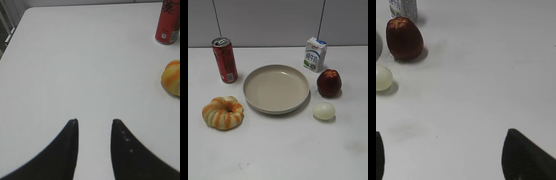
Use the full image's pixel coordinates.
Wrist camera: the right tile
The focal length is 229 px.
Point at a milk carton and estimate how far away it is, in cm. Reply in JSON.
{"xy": [403, 7], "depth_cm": 48.6}
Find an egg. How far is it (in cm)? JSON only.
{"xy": [376, 78], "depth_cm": 37.6}
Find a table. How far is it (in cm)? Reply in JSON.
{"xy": [492, 81], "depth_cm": 41.5}
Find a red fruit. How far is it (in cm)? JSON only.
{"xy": [404, 37], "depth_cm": 40.8}
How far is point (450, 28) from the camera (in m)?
0.511
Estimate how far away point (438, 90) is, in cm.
41.2
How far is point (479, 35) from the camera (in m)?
0.493
